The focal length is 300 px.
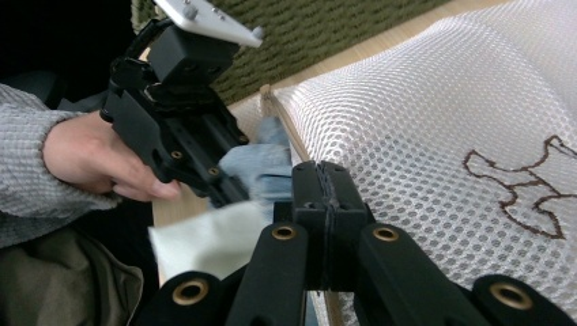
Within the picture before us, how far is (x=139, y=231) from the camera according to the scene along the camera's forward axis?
16.25 inches

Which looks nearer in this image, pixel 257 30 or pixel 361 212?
pixel 361 212

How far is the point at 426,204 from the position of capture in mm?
132

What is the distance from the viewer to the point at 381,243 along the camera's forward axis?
6.6 cm

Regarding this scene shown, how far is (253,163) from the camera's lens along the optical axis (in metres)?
0.167

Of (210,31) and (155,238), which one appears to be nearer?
(210,31)

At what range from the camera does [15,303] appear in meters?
0.310

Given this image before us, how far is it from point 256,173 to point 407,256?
0.112m

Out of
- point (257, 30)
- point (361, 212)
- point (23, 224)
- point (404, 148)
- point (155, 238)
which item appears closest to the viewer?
point (361, 212)

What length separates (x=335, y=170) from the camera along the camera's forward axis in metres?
0.104

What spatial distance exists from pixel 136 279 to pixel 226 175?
30.4 centimetres

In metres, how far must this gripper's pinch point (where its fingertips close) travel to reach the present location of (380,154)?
0.053

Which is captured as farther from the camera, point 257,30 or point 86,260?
point 86,260

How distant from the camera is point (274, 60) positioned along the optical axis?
1.003 feet

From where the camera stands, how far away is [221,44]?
18.1cm

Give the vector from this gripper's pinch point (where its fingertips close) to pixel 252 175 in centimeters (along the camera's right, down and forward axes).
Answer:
(-2.9, 0.1, 5.3)

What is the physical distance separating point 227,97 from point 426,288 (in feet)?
0.995

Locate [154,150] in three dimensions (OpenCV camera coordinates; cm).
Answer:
(-7.5, -0.7, 16.5)

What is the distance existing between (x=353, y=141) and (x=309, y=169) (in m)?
0.048

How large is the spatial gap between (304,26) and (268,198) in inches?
7.85

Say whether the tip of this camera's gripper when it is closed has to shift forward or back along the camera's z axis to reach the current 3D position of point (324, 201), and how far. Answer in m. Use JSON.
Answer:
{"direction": "back", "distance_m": 0.030}

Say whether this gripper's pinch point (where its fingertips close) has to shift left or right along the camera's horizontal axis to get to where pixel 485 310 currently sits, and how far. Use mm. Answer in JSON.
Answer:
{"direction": "right", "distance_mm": 25}

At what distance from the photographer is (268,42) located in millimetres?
287

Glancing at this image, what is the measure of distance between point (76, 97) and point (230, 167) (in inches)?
54.09

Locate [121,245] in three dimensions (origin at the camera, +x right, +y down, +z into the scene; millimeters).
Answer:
(-229, 114, 406)

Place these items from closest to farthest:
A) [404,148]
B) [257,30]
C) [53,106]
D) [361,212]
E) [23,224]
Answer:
[361,212] → [404,148] → [257,30] → [23,224] → [53,106]

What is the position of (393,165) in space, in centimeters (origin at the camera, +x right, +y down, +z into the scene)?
(5.2, 0.1, 14.6)
